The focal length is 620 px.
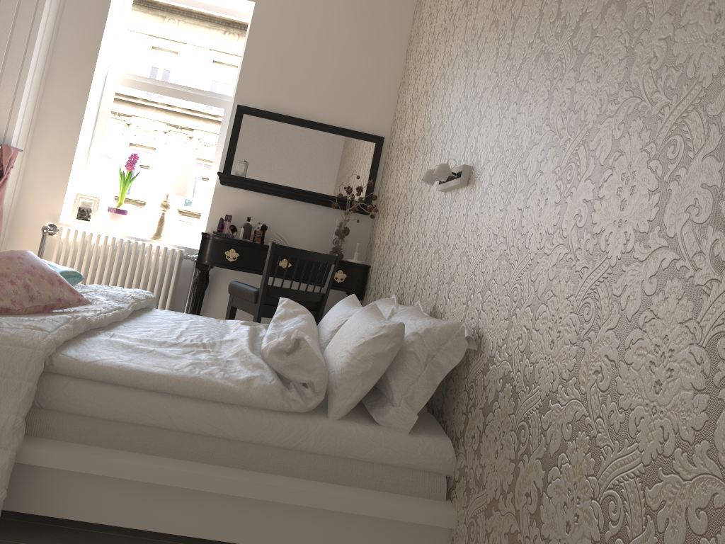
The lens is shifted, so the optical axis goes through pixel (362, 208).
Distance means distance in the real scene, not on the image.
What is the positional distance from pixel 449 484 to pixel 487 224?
0.75 meters

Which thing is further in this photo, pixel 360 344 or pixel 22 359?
pixel 360 344

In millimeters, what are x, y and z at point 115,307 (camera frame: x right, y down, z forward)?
(-863, 342, 2179)

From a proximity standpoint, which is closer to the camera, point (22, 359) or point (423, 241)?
point (22, 359)

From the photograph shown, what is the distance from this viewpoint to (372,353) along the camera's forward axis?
1736mm

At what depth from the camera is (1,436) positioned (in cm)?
145

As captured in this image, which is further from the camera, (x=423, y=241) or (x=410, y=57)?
(x=410, y=57)

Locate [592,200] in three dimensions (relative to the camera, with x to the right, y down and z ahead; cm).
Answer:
(46, -2, 126)

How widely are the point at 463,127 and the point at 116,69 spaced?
3136 mm

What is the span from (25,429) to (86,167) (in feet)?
10.6

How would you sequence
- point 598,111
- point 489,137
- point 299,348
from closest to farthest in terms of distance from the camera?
point 598,111 → point 299,348 → point 489,137

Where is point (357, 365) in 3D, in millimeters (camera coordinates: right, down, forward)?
(-13, 434, 1740)

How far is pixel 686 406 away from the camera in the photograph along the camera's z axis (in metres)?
0.86

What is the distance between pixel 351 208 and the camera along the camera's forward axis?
409cm

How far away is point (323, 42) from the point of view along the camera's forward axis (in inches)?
176

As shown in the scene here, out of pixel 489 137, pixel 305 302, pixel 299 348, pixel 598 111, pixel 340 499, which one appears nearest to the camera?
pixel 598 111

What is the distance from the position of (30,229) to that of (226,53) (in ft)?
6.02

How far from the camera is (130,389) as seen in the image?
1.63 m

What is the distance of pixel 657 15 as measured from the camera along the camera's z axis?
45.4 inches

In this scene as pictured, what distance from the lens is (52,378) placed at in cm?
161

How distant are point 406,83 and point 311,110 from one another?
2.32ft

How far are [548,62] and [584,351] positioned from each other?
0.82 meters

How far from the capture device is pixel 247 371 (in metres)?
1.80
